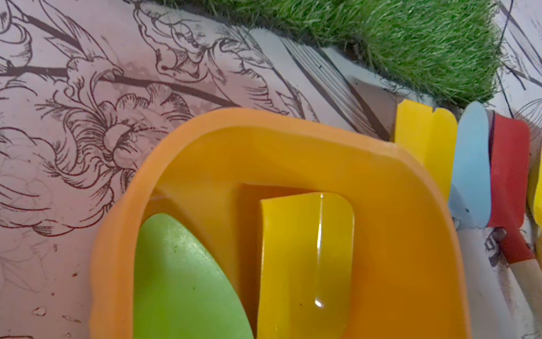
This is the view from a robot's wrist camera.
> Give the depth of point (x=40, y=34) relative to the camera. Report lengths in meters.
~0.140 m.
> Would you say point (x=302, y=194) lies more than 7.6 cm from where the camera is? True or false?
True.
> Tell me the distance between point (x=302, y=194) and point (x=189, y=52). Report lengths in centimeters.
~9.0 cm.
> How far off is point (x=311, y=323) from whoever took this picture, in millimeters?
~177 mm.
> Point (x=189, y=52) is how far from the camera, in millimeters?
~191 mm.
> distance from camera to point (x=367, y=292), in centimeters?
~18.8 cm.
